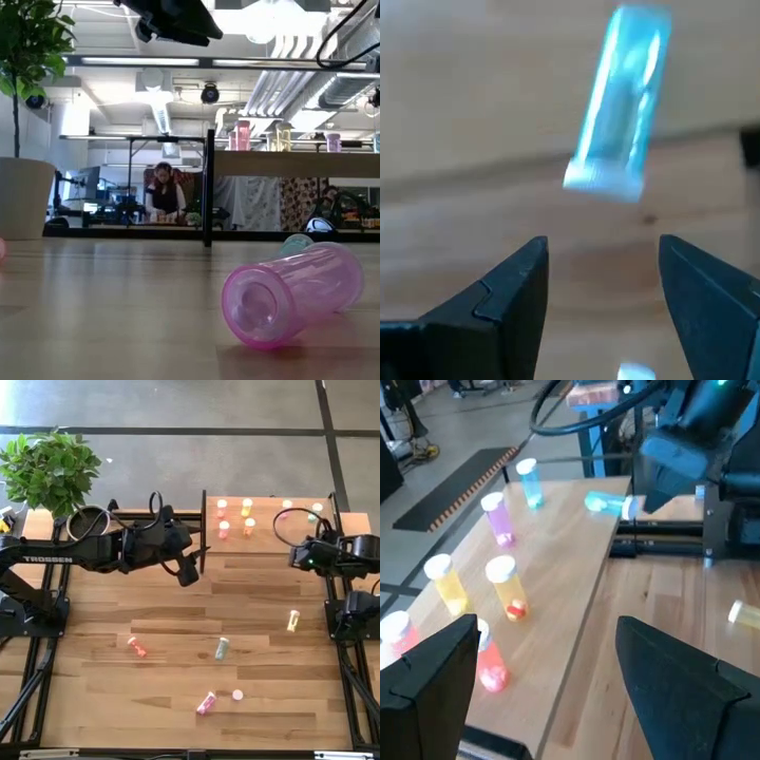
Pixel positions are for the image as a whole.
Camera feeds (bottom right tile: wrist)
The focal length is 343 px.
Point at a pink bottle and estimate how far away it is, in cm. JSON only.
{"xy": [498, 519], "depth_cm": 40.9}
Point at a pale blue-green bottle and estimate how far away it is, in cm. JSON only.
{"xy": [529, 482], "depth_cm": 46.2}
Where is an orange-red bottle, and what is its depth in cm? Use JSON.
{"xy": [490, 665], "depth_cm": 25.7}
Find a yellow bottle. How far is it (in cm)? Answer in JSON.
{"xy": [442, 583], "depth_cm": 32.9}
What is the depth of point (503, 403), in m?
4.826
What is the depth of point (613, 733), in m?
0.368
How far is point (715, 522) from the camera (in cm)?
54.2
